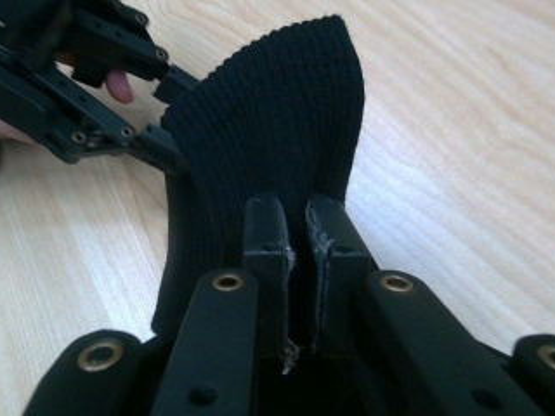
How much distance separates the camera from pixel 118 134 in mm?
170

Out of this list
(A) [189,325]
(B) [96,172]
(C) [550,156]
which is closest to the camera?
(A) [189,325]

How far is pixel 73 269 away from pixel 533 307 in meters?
0.228

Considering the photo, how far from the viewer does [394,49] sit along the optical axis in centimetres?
24.9

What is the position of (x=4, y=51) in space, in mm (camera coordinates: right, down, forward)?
(-111, -64, 145)

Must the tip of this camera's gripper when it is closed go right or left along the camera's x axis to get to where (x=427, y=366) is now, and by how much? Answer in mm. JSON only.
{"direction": "right", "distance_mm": 19}

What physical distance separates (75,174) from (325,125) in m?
0.191

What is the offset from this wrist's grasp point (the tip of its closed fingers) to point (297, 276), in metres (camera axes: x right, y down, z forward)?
(0.003, 0.010, -0.022)

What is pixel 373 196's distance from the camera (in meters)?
0.204

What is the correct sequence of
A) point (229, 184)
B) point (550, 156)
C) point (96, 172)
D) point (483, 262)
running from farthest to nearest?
point (96, 172), point (550, 156), point (483, 262), point (229, 184)

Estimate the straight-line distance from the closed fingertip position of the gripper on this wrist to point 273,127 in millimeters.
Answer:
30

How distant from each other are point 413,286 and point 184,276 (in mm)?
137

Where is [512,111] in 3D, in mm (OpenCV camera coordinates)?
(131, -54, 219)

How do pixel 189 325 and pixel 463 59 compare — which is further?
pixel 463 59

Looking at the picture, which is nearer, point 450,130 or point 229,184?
point 229,184

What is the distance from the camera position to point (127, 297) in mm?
192

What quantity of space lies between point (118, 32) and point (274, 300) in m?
0.179

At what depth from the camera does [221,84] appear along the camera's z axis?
0.337 ft

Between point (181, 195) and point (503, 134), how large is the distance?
7.06 inches

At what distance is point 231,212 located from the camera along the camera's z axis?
0.112m

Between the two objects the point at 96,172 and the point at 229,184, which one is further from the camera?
the point at 96,172

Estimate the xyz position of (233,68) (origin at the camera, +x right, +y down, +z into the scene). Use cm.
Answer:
(-1.2, -3.8, 10.2)

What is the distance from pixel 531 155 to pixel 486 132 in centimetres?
2.4

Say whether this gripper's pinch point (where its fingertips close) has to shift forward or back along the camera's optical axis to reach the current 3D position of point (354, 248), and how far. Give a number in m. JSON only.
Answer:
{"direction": "back", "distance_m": 0.034}

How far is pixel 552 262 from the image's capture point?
0.590 ft

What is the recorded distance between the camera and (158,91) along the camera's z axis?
0.210 m

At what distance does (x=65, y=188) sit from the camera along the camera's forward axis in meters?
0.229
